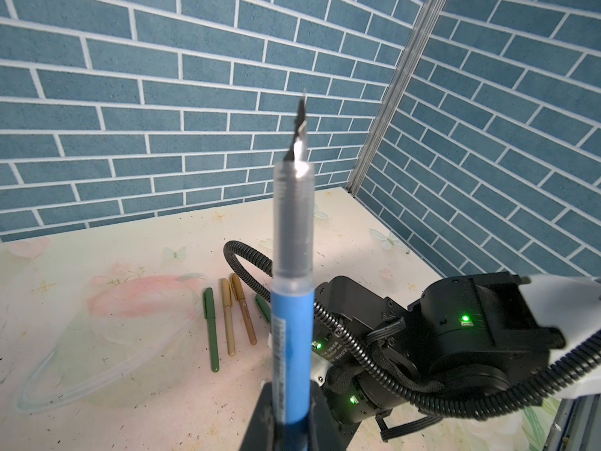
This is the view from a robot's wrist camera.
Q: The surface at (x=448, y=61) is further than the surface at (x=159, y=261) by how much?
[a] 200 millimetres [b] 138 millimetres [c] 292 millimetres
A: [a] 200 millimetres
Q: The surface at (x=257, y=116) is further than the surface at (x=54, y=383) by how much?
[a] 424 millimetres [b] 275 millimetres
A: [b] 275 millimetres
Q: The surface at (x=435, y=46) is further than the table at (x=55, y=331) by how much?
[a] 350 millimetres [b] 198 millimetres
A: [a] 350 millimetres
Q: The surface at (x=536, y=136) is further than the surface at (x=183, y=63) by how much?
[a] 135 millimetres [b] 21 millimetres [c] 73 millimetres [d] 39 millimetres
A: [a] 135 millimetres
